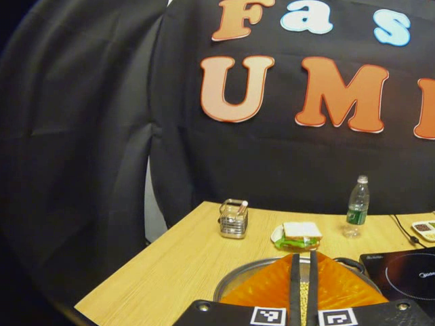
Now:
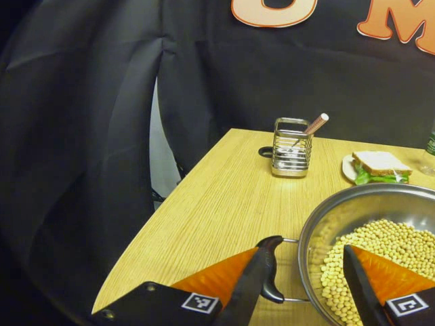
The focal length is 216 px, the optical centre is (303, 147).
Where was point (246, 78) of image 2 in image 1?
[215, 162]
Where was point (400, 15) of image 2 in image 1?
[332, 99]
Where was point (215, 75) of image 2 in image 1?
[193, 157]
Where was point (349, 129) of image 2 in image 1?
[296, 201]
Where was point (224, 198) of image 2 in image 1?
[185, 249]
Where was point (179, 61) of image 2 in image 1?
[165, 144]
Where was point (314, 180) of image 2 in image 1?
[250, 241]
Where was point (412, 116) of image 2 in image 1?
[352, 186]
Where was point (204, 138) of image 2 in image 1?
[187, 205]
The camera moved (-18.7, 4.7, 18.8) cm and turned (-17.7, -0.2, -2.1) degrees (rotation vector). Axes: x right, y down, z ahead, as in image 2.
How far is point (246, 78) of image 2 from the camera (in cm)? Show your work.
Match in image 1: (215, 162)
Lens distortion: too large to triangulate
Estimated depth ≈ 66.7 cm
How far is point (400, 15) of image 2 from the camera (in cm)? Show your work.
Match in image 1: (332, 99)
Lens distortion: too large to triangulate
Estimated depth ≈ 53.1 cm
